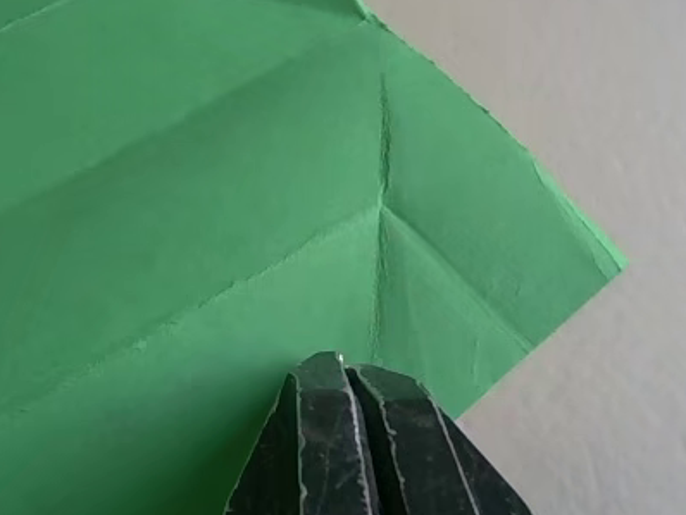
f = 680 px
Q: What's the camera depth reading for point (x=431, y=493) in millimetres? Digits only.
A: 64
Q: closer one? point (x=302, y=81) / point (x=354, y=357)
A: point (x=354, y=357)
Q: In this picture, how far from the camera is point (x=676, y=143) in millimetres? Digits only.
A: 142
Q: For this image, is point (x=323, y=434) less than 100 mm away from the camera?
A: yes
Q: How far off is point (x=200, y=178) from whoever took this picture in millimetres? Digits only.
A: 117
